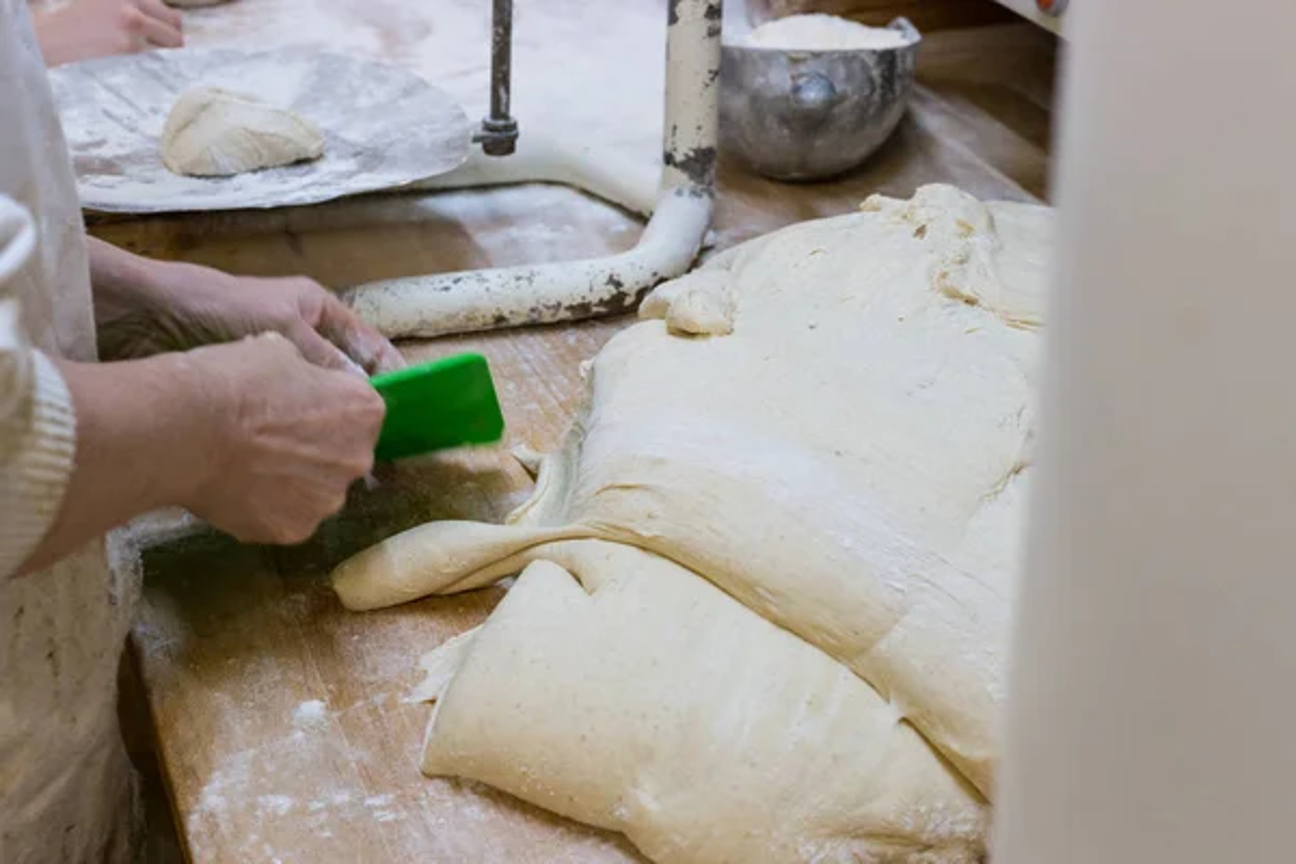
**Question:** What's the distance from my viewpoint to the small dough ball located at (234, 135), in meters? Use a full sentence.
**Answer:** The z-distance from the camera to the small dough ball located at (234, 135) is 1.83 metres.

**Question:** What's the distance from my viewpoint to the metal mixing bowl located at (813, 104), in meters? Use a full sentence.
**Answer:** The z-distance from the camera to the metal mixing bowl located at (813, 104) is 2.07 metres.

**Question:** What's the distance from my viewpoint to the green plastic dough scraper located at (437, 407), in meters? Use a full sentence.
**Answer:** The z-distance from the camera to the green plastic dough scraper located at (437, 407) is 1.48 metres.

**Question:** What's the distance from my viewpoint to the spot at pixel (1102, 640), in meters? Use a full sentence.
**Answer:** The z-distance from the camera to the spot at pixel (1102, 640) is 0.79 metres.

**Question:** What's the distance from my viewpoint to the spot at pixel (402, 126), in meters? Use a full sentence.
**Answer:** The z-distance from the camera to the spot at pixel (402, 126) is 1.95 metres.

